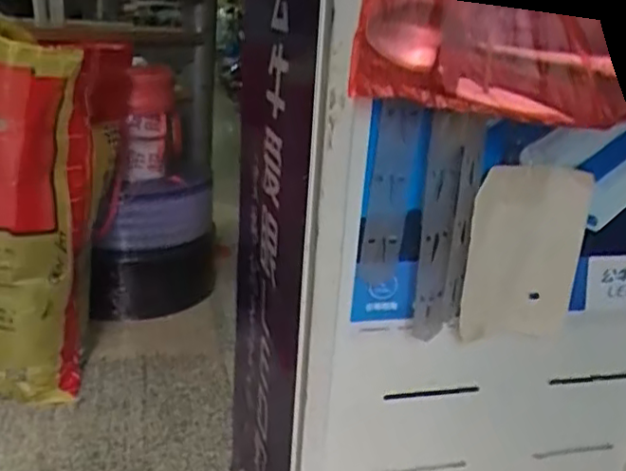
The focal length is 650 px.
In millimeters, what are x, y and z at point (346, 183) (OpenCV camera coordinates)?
(23, -35, 444)

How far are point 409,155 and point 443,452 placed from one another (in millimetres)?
281

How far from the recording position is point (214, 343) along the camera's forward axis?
1.661 meters

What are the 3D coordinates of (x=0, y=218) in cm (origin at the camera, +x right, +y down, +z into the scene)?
(-65.1, -3.5, 135.8)

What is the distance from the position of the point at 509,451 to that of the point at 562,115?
333 mm

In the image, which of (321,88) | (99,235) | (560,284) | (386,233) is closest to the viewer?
(321,88)

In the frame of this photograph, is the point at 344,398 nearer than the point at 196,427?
Yes

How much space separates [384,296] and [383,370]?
0.064m

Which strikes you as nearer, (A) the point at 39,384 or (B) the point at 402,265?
(B) the point at 402,265

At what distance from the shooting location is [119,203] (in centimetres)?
161.6

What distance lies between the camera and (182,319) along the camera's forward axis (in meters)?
1.723

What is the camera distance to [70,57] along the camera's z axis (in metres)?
1.086

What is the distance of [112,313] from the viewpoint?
1771mm

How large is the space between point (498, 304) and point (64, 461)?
42.90 inches

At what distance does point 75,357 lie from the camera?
151.6cm

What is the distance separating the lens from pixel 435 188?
453 millimetres

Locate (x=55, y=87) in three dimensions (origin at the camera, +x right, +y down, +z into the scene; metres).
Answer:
(-0.459, -0.263, 1.161)

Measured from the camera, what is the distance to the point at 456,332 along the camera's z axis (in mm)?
520

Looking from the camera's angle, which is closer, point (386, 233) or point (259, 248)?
point (386, 233)

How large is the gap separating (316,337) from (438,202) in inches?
5.33

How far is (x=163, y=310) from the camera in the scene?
1.889 meters

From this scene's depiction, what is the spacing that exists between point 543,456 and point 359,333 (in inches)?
9.48

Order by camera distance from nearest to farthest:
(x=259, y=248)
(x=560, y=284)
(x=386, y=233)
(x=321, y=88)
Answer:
(x=321, y=88)
(x=386, y=233)
(x=560, y=284)
(x=259, y=248)
